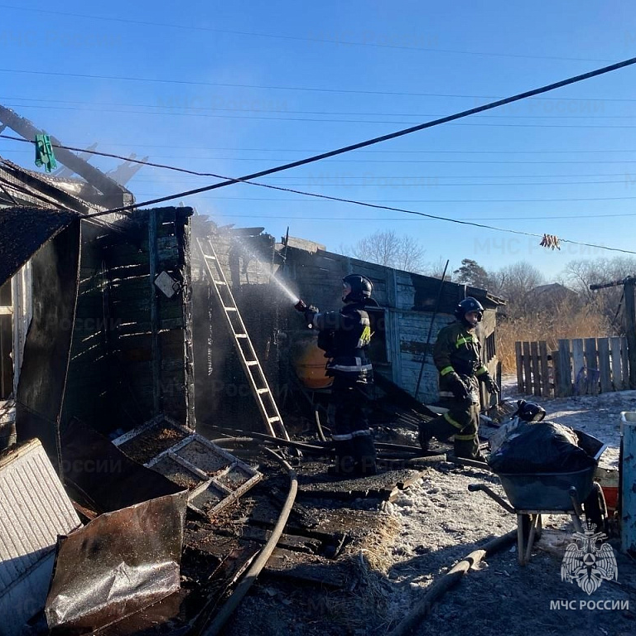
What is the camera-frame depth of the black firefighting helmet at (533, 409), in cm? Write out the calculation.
Edge pixels: (517, 408), (546, 416)
Physical size across the view ≈ 25.5 cm
Apparent size = √((546 - 517)² + (416 - 408)²) = 30 px
Focal length ≈ 520 px
Depth = focal length · physical size / apparent size = 520 · 25.5 / 30 = 442.0 cm
